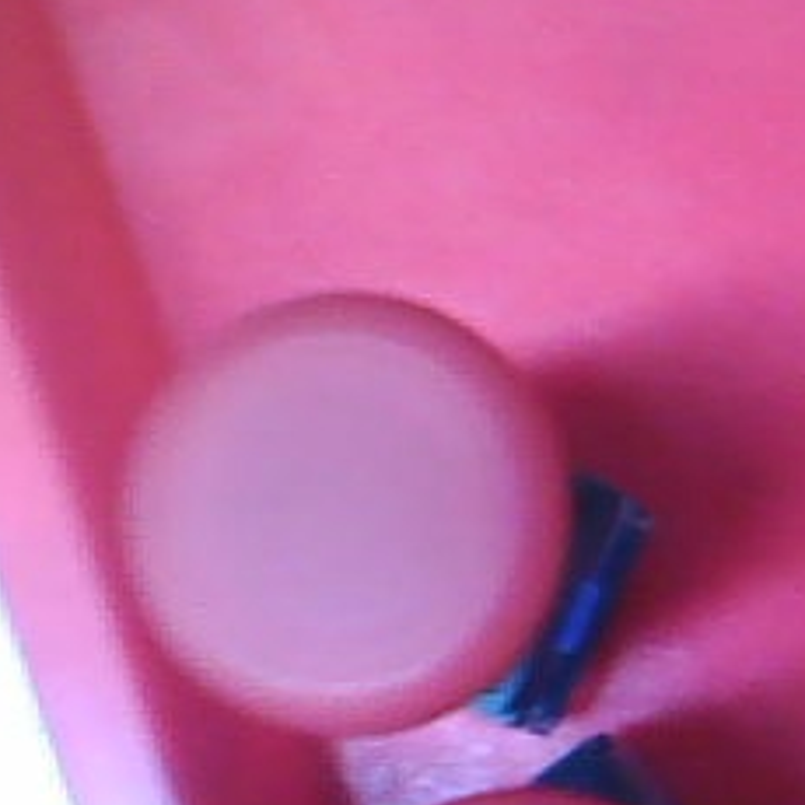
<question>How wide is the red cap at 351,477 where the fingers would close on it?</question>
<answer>around 0.036 meters</answer>
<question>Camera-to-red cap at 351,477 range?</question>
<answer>around 0.142 meters</answer>
